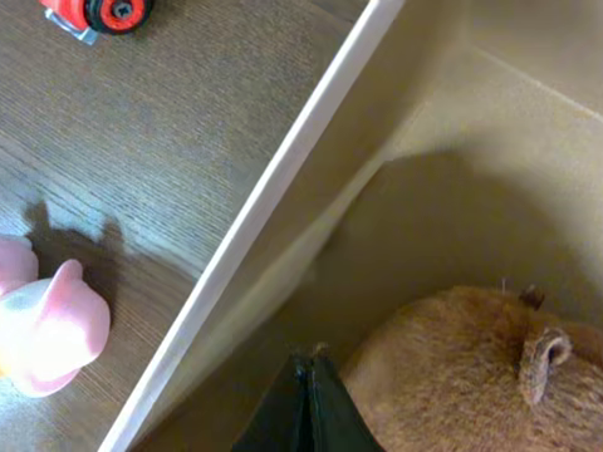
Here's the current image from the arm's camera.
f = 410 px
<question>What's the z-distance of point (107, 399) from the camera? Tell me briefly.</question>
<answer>In camera coordinates, point (107, 399) has a depth of 23.9 cm.</answer>
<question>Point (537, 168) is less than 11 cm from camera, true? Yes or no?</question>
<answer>no</answer>
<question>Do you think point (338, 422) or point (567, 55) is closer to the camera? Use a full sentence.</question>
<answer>Comparing point (338, 422) with point (567, 55), the nearer to the camera is point (338, 422).</answer>
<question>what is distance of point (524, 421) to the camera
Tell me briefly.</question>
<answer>Point (524, 421) appears at a camera distance of 10.6 cm.</answer>
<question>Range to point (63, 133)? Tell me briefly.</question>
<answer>The photo places point (63, 133) at a depth of 24.2 cm.</answer>
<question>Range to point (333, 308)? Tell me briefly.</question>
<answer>The distance from the camera to point (333, 308) is 19.3 cm.</answer>
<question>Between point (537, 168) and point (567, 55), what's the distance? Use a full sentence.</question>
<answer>Taking depth into account, point (537, 168) and point (567, 55) are 4.6 cm apart.</answer>
